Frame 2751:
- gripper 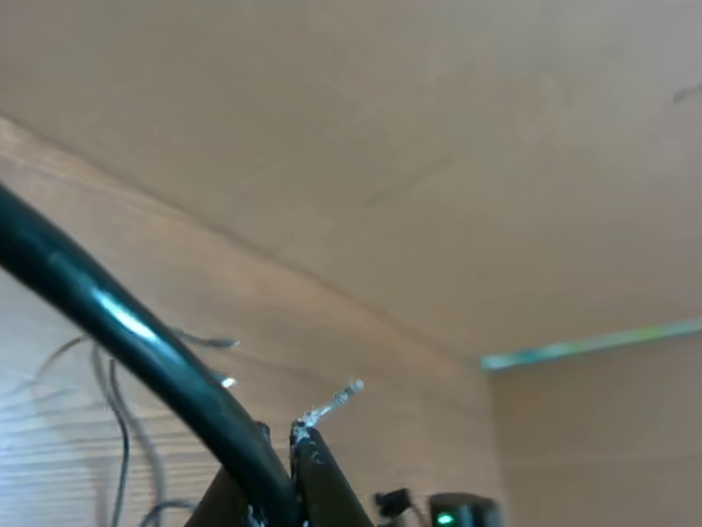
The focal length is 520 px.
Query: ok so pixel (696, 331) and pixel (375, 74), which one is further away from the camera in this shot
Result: pixel (696, 331)
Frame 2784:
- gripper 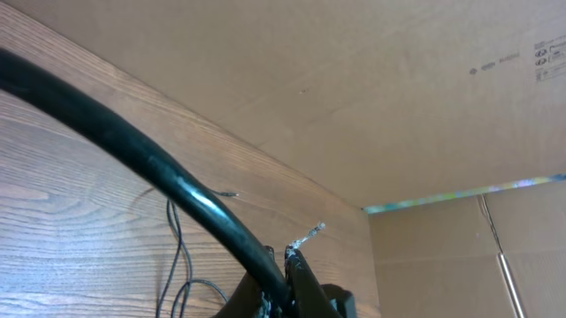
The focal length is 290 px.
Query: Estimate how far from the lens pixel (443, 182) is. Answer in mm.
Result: 1011
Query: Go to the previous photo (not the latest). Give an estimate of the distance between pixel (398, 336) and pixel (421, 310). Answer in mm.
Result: 73
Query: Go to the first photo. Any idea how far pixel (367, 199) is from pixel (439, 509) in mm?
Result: 361
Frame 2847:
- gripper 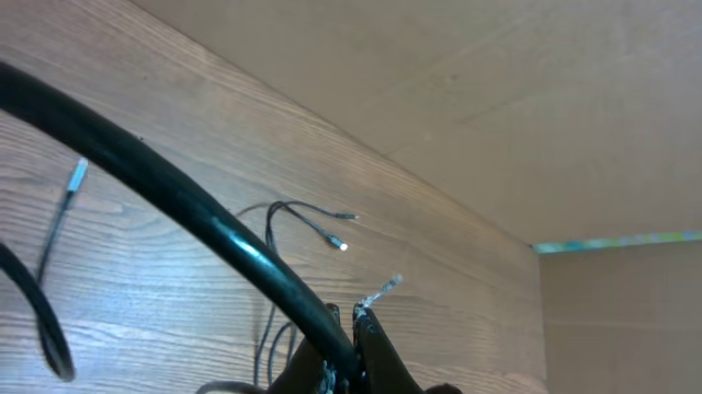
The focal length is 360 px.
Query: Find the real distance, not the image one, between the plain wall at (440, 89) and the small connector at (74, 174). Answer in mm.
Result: 475
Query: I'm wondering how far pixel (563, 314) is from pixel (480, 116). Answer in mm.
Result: 791
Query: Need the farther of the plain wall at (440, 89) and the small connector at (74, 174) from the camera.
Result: plain wall
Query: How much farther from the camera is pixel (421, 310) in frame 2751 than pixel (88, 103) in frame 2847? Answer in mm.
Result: 575
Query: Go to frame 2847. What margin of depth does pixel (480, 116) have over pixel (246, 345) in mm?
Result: 125
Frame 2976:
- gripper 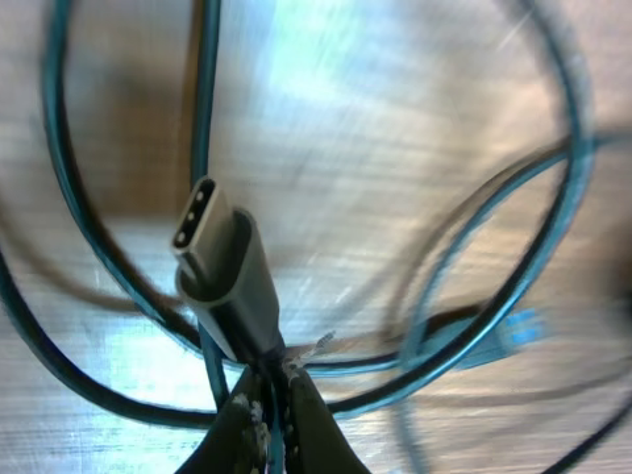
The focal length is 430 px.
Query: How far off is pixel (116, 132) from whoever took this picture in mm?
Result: 102
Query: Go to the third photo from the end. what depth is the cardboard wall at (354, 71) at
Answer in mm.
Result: 544
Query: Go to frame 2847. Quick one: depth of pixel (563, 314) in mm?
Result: 1049
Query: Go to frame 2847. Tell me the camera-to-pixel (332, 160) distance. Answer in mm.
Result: 625
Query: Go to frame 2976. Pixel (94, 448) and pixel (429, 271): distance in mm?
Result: 120
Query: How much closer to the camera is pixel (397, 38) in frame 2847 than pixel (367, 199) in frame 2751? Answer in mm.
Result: 209
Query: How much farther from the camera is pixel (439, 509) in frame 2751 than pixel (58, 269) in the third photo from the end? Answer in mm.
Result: 176
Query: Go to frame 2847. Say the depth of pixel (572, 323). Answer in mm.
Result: 1023
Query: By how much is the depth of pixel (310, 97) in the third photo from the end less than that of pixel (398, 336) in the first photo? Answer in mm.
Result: 396
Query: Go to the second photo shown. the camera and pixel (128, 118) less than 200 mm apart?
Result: no
